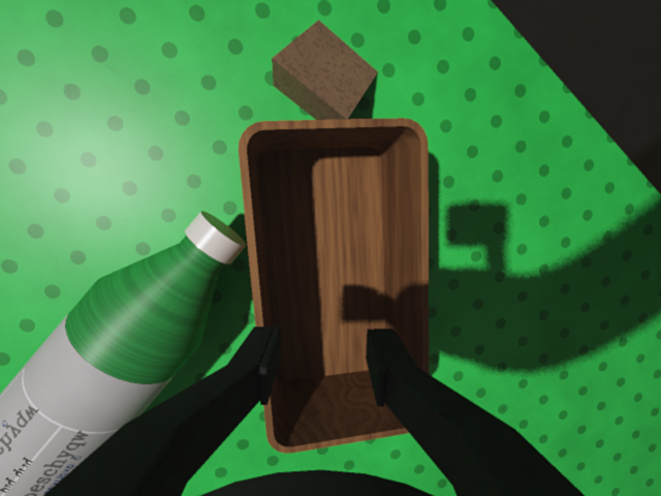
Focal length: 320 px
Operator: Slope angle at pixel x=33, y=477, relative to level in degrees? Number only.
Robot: 17
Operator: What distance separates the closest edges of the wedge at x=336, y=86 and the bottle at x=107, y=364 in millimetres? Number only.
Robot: 85
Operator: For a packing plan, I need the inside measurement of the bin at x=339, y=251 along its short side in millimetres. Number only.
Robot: 82
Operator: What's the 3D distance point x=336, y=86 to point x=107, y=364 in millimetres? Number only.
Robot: 181
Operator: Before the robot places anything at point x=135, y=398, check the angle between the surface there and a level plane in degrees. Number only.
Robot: 45
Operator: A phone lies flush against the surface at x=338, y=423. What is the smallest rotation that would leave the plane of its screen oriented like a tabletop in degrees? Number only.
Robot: 90
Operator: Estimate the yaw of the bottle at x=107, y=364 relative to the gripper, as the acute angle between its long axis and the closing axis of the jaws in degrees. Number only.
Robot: 50
